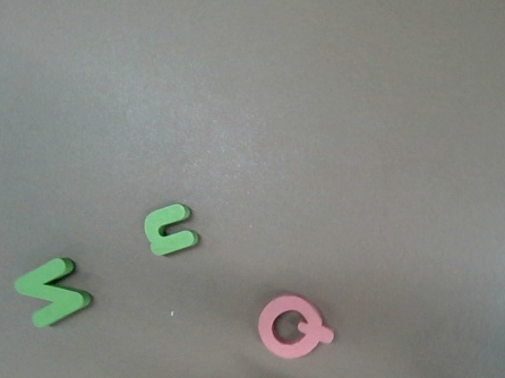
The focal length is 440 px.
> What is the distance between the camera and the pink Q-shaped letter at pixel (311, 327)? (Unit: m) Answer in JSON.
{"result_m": 0.225}
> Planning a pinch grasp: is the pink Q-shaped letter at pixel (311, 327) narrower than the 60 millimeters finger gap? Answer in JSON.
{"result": true}
